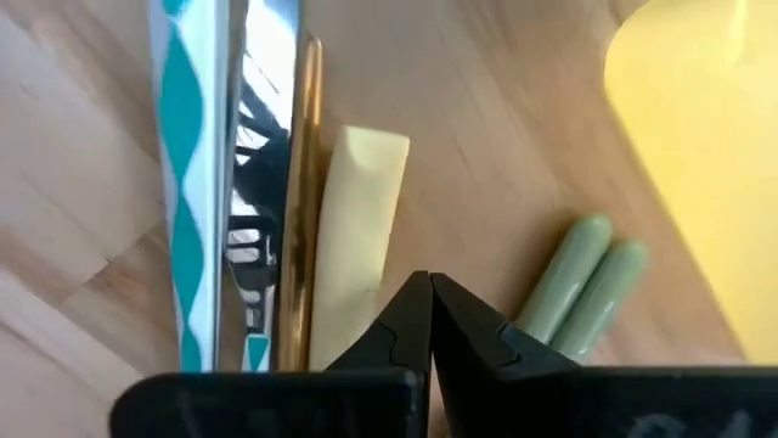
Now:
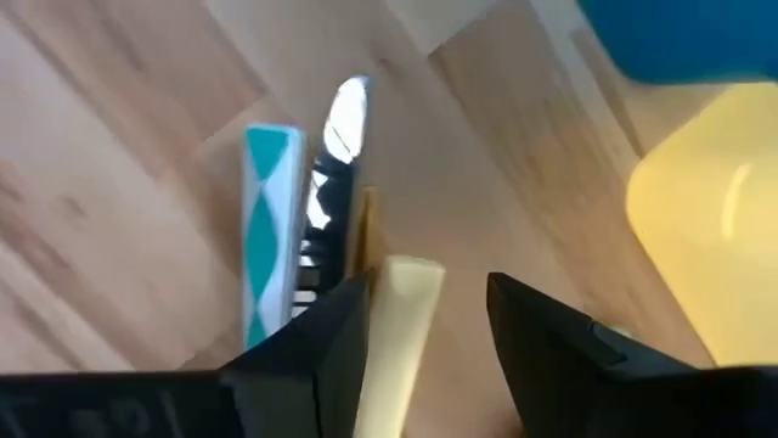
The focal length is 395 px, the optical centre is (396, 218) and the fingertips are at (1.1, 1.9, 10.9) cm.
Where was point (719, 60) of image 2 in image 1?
out of view
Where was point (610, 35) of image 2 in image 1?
out of view
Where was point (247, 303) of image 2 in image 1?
[169, 189]
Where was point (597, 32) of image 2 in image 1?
out of view
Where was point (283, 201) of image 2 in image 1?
[206, 45]
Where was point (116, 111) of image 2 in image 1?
out of view
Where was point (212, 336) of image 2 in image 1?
[129, 238]
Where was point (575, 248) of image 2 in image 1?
[551, 126]
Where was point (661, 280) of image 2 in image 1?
[638, 165]
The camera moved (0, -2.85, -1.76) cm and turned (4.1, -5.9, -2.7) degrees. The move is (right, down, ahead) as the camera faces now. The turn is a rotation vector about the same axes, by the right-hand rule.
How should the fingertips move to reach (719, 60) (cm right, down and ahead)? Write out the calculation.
Match in image 1: out of view, so can't triangulate
Depth by eye ≈ 9.8 cm
Right of the camera = (x - centre x) × depth / focal length = (719 - 396) × 9.8 / 395 = 8.0 cm
Down from the camera = (y - centre y) × depth / focal length = (60 - 218) × 9.8 / 395 = -3.9 cm
Offset = (right, down, depth) - fingertips = (8.0, -3.9, 9.8) - (1.1, 1.9, 10.9) = (6.9, -5.8, -1.1) cm
Is that point where the fingertips would close? no
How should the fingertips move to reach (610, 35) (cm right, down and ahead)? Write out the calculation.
Match in image 1: out of view, so can't triangulate
Depth by eye ≈ 12.6 cm
Right of the camera = (x - centre x) × depth / focal length = (610 - 396) × 12.6 / 395 = 6.8 cm
Down from the camera = (y - centre y) × depth / focal length = (35 - 218) × 12.6 / 395 = -5.8 cm
Offset = (right, down, depth) - fingertips = (6.8, -5.8, 12.6) - (1.1, 1.9, 10.9) = (5.7, -7.7, 1.7) cm
Is that point where the fingertips would close? no
